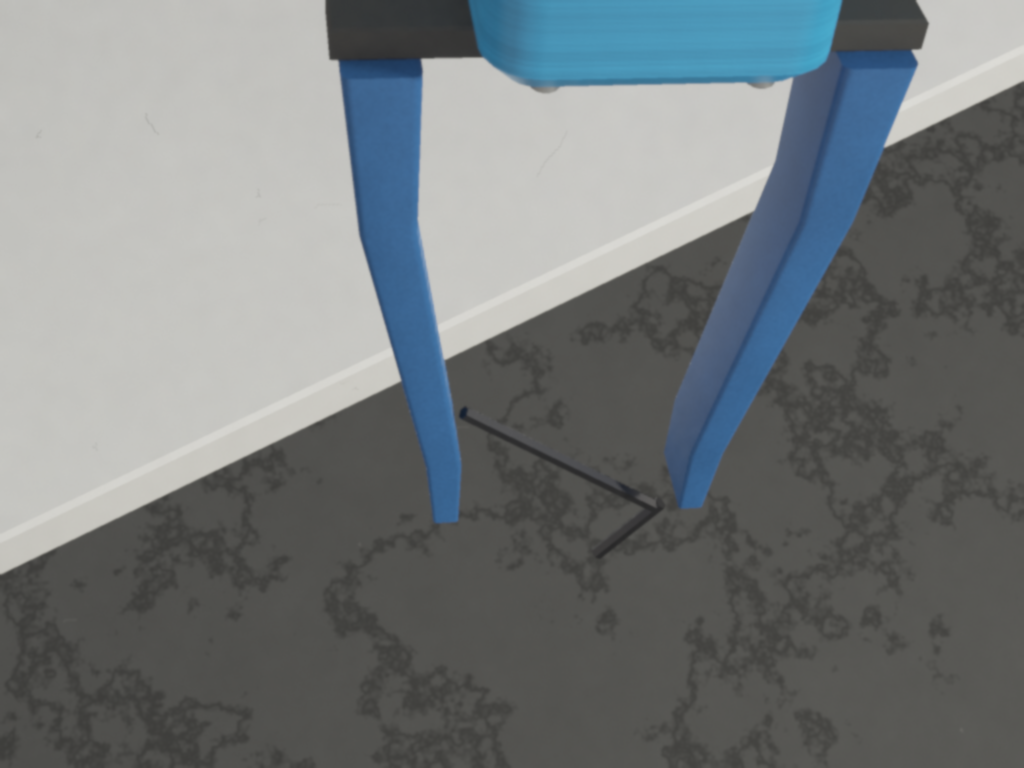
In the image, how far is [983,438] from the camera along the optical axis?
1429 mm

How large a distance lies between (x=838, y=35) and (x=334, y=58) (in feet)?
0.270

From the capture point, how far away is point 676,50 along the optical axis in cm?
23.0

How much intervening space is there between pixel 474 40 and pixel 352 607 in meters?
1.160

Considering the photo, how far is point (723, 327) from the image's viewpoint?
1.030 ft

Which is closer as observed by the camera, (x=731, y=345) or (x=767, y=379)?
(x=731, y=345)

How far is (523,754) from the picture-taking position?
4.362 ft

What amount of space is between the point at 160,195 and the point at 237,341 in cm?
6.2

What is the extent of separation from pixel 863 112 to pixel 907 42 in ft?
0.044

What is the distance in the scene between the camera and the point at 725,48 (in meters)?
0.231

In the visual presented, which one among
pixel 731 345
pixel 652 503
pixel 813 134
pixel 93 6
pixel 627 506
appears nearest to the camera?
pixel 813 134

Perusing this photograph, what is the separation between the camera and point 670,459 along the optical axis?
0.344 metres

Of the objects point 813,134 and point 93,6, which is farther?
point 93,6

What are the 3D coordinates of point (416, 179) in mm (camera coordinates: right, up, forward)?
(-16, 34, 263)

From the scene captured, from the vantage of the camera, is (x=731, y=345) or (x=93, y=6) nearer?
(x=731, y=345)

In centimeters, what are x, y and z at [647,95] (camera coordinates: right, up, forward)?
(4.8, 10.2, 55.5)

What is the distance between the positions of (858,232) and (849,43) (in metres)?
1.276

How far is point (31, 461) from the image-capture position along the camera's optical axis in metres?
0.507

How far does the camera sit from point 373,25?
0.806 ft

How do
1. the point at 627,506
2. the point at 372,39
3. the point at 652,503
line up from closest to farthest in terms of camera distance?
the point at 372,39 < the point at 652,503 < the point at 627,506

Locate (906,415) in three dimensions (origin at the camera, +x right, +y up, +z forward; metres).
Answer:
(0.362, -0.029, 1.436)

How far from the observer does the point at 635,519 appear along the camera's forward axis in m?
0.352
